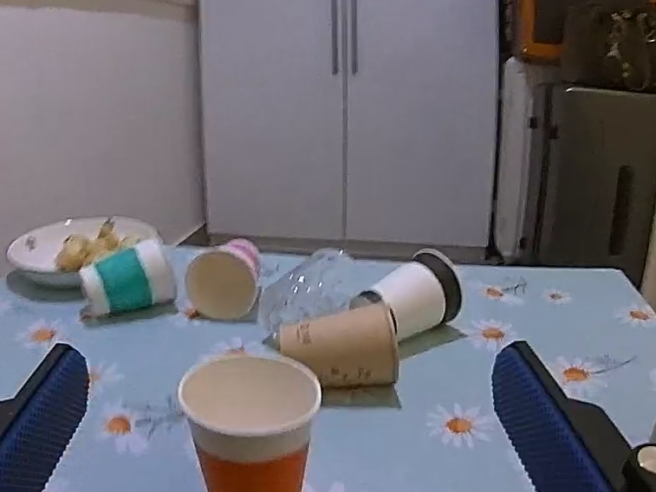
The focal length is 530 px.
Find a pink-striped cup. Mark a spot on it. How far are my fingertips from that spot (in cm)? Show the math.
Where the fingertips would meet: pixel (290, 354), depth ~ 12.9 cm
Pink-striped cup: pixel (222, 282), depth ~ 53.3 cm
Ahead = object depth - fingertip depth = 53.3 - 12.9 = 40.4 cm
Right of the fingertips ~ -6.6 cm
Down from the fingertips ~ 4.0 cm
Total distance = sqrt(ahead**2 + right**2 + down**2) = sqrt(40.4**2 + (-6.6)**2 + 4.0**2) = 41.1 cm
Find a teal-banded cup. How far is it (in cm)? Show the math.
Location: (129, 282)
Opposite edges: (121, 249), (134, 311)
Size in the image = sqrt((134 - 121)**2 + (311 - 249)**2) = 63 px
Real size ~ 6.8 cm
Depth = focal length * real size / size in the image = 530 * 6.8 / 63 = 57.2 cm
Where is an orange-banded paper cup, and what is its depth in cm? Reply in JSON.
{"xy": [252, 438], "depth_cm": 23.8}
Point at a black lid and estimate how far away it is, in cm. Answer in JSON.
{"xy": [448, 285], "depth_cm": 48.1}
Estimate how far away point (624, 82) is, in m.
1.07
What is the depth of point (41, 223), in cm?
109.7
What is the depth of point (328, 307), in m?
0.47
